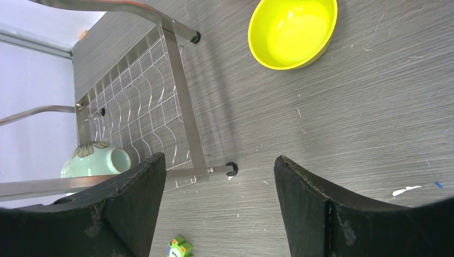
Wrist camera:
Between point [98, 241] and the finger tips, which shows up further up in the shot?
The finger tips
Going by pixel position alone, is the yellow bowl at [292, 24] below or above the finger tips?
Above
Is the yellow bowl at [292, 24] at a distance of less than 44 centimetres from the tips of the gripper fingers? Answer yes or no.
Yes
